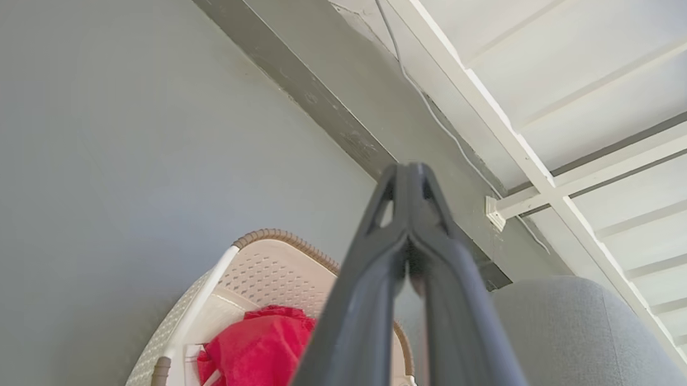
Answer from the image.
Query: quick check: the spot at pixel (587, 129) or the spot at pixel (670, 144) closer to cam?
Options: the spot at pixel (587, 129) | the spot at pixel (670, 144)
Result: the spot at pixel (670, 144)
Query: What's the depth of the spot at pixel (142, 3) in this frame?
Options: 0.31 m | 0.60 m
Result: 0.60 m
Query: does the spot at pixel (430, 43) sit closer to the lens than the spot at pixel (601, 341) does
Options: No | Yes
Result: No
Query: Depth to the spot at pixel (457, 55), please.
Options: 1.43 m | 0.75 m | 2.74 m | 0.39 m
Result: 0.75 m
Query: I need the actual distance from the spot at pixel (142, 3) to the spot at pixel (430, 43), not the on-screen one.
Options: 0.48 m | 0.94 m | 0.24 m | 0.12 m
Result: 0.48 m
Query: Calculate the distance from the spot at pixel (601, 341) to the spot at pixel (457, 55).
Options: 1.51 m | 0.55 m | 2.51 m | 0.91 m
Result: 0.55 m
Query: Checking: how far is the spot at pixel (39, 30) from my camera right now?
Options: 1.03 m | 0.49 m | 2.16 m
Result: 0.49 m
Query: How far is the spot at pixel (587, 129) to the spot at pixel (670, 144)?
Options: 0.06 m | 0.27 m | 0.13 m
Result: 0.27 m
